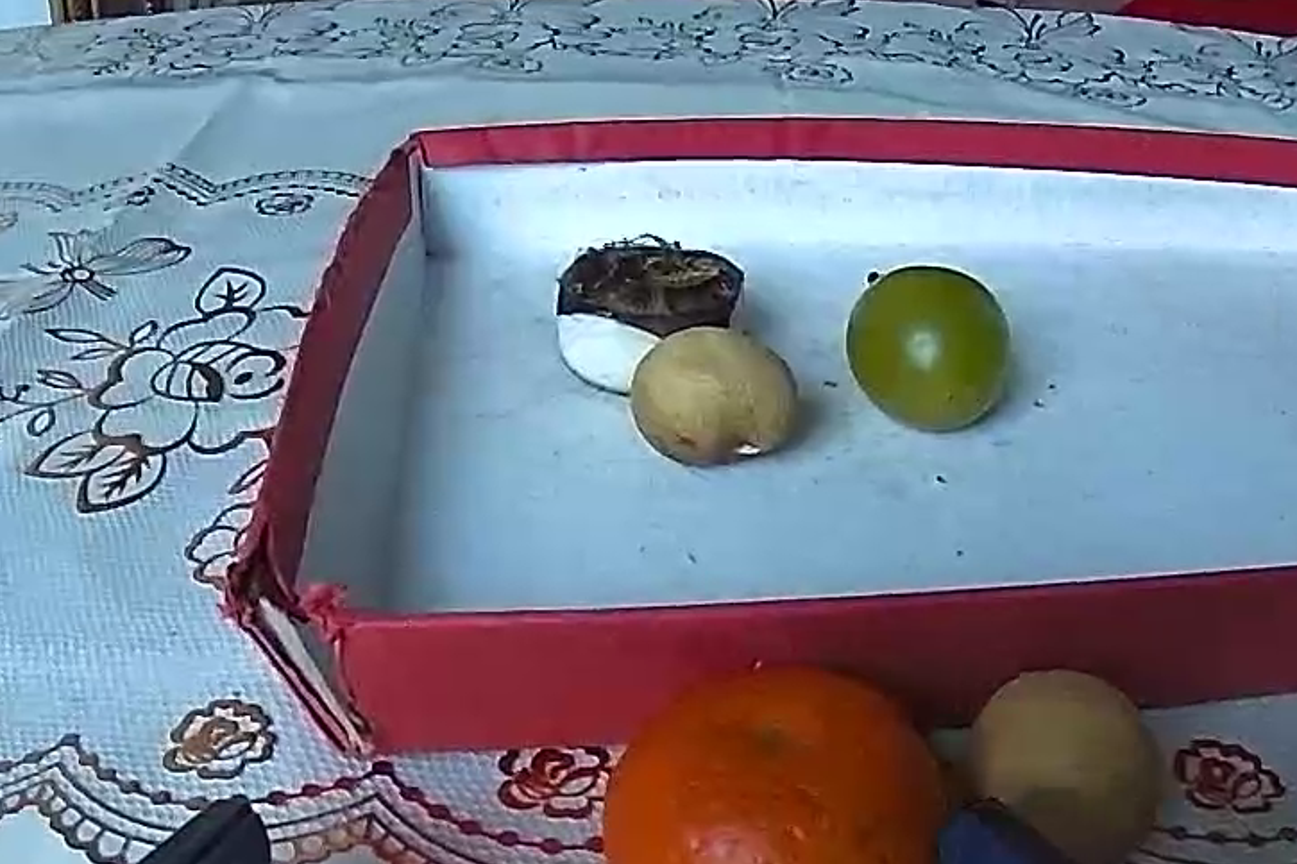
<question>Would a stick that only spans the distance from the camera to the green tomato @ column 922, row 333 be long enough to touch the larger orange @ column 773, row 816 from the camera? Answer in JSON.</question>
<answer>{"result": "yes"}</answer>
<question>For an observer way out past the larger orange @ column 773, row 816 and the green tomato @ column 922, row 333, facing the camera, which would be the foreground object, the green tomato @ column 922, row 333 or the larger orange @ column 773, row 816? Answer in JSON.</question>
<answer>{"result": "the green tomato"}</answer>
<question>If a printer prints this photo starting from its bottom edge, which of the larger orange @ column 773, row 816 or the green tomato @ column 922, row 333 gets printed first? Answer in JSON.</question>
<answer>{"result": "the larger orange"}</answer>
